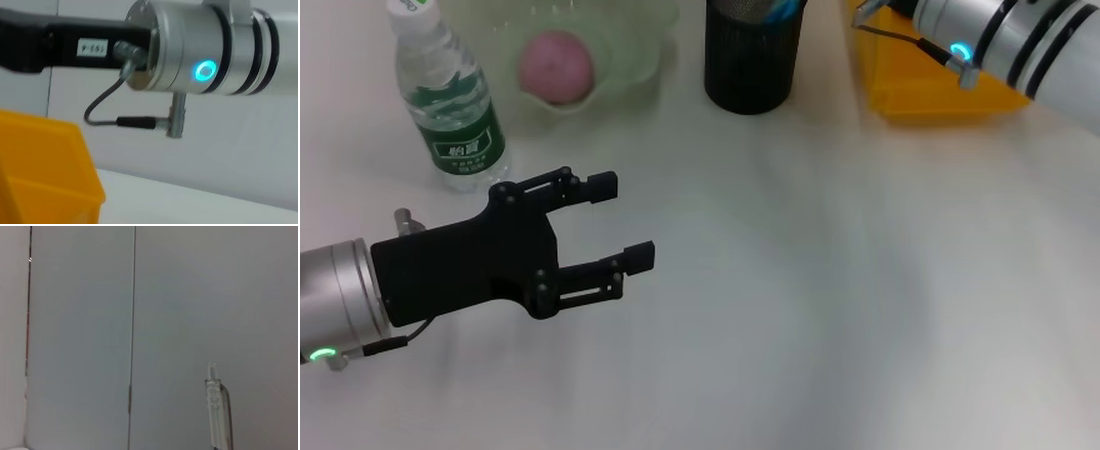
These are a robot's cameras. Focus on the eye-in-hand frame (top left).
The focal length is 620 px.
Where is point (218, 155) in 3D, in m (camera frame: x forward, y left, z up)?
(0.843, -0.092, -0.057)

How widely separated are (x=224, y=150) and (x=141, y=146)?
113 millimetres

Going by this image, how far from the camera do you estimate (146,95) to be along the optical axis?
2.810 feet

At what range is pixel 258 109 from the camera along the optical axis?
822 millimetres

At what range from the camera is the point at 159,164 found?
0.87 meters

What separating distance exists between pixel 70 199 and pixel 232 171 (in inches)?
13.59

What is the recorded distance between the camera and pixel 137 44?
1.296ft

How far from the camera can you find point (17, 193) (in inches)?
22.19

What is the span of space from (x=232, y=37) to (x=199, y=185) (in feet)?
1.52

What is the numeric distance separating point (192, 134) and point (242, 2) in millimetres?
442

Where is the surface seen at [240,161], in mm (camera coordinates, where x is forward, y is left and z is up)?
(837, -118, -64)

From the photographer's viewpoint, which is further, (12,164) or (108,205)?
(108,205)

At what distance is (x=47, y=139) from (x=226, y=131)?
0.34 m

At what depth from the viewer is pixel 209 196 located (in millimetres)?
813

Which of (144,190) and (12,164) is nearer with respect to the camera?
(12,164)

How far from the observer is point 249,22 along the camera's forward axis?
42.5 cm

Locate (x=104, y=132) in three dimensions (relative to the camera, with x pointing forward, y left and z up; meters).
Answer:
(0.881, 0.062, -0.029)

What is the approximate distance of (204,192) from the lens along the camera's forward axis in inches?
32.72

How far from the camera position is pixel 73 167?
548 millimetres

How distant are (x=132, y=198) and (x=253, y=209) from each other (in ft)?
0.49
